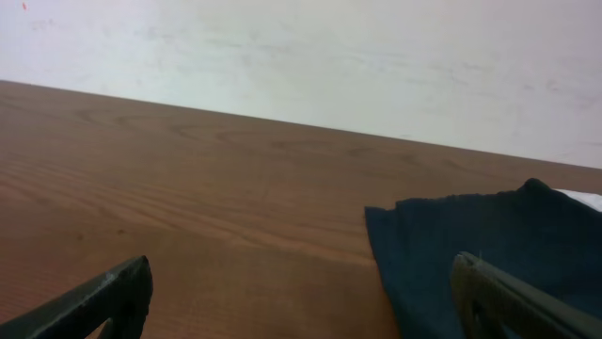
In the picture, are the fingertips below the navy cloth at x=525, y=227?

Yes.

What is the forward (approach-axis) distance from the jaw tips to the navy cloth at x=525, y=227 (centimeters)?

22.7 cm.

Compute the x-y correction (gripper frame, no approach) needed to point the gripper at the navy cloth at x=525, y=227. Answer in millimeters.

Right: 268 mm / down: 141 mm.

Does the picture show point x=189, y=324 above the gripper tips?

No.

